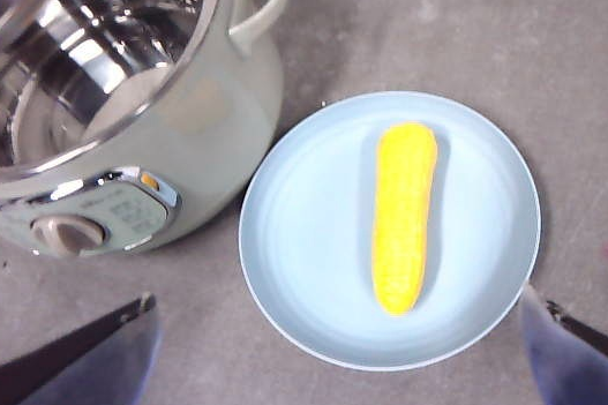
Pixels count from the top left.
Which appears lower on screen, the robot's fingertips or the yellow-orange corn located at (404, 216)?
The robot's fingertips are lower in the 2D image.
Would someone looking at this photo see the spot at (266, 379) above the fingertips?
No.
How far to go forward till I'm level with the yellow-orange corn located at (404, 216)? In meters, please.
0.188 meters.
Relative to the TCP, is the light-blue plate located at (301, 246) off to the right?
no
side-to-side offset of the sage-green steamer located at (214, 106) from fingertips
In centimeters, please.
That's 7.9 centimeters to the left.
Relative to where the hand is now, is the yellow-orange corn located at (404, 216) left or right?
That's right.
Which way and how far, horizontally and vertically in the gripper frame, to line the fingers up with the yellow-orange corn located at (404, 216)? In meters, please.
Shift 0.039 meters to the right and 0.051 meters down.
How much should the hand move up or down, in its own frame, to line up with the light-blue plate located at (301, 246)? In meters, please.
In gripper coordinates, the vertical correction needed to align with the light-blue plate located at (301, 246) is 0.087 meters down.
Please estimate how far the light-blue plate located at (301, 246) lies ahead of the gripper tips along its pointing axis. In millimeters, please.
Approx. 221 millimeters.
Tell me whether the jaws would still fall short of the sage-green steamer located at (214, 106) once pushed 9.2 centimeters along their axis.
yes
